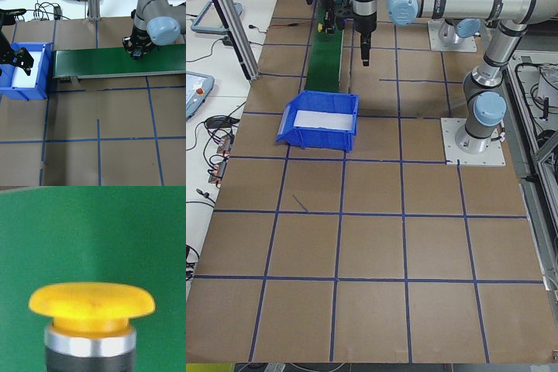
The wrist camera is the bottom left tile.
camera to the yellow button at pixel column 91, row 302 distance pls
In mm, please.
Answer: Roughly 130 millimetres.
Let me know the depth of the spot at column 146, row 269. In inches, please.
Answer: Looks like 9 inches.
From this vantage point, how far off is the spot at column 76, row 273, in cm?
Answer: Looks like 23 centimetres.
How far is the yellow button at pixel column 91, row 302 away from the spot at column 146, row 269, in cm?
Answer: Around 10 centimetres.
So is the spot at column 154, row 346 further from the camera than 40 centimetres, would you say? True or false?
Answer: False.
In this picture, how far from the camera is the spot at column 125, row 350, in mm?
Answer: Approximately 130 millimetres.
